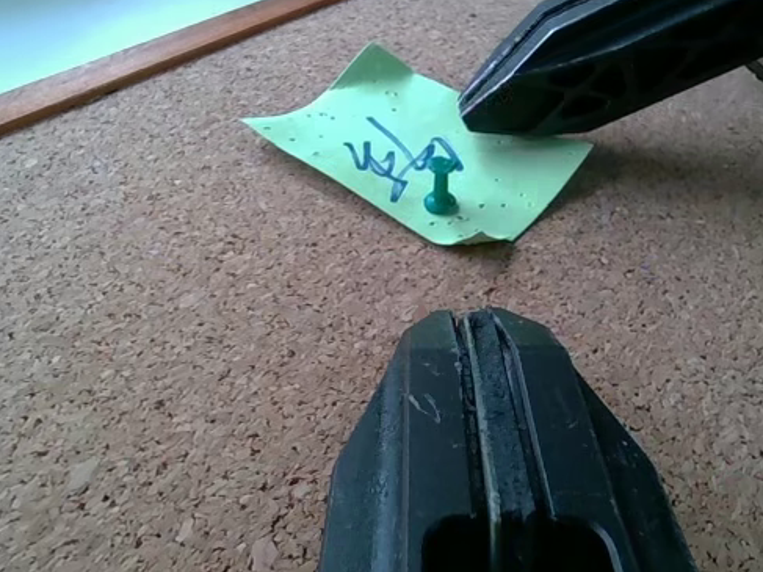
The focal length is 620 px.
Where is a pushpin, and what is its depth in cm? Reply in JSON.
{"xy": [441, 202], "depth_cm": 14.5}
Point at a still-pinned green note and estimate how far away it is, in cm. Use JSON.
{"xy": [375, 127], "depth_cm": 17.2}
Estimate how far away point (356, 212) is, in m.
0.15
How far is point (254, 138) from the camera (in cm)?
16.8
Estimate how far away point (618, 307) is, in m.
0.12
